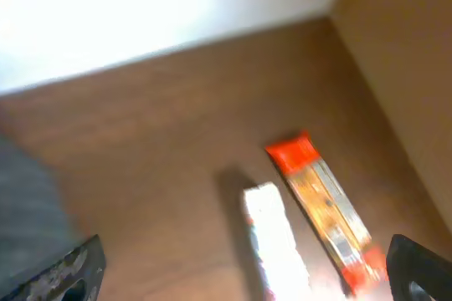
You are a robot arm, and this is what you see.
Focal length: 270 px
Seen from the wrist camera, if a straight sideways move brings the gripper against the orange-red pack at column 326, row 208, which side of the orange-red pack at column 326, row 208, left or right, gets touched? left
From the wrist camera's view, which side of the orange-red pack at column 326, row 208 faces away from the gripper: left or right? right
